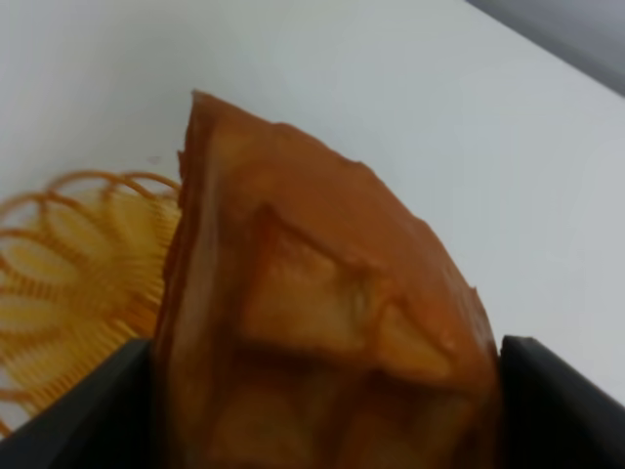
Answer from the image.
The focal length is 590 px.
Depth to pixel column 43, row 153, please. Answer in a sentence.
Along the camera's viewing axis, pixel column 43, row 153 is 289 millimetres out.

For this image, determine the depth of pixel column 467, row 140. Answer in a sentence.
The picture puts pixel column 467, row 140 at a depth of 315 millimetres.

Give the depth of pixel column 141, row 118 relative to the camera. Answer in a sentence.
The range from the camera to pixel column 141, row 118 is 299 millimetres.

Distance between pixel column 267, row 63 and pixel column 354, row 58 please
Answer in a sentence.
The real-world distance between pixel column 267, row 63 and pixel column 354, row 58 is approximately 47 millimetres.

Say the depth of pixel column 267, row 63. Answer in a sentence.
Relative to the camera, pixel column 267, row 63 sits at a depth of 314 millimetres.

i need the depth for pixel column 354, row 58
Answer in a sentence.
The z-distance from the camera to pixel column 354, row 58 is 320 millimetres.

